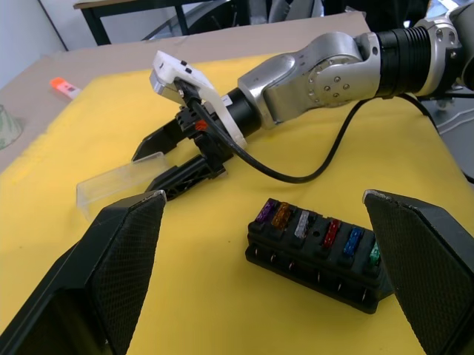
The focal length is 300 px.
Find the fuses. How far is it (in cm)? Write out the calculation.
Position in the image: (315, 225)
Opposite edges: (307, 286), (337, 219)
Span in pixels = √((337 − 307)² + (286 − 219)²) = 73 px
Physical span ≈ 4.7 cm
Depth = focal length × physical span ÷ span in pixels = 300 × 4.7 ÷ 73 = 19.3 cm
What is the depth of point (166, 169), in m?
0.296
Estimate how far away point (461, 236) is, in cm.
6.6
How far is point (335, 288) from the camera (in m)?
0.180
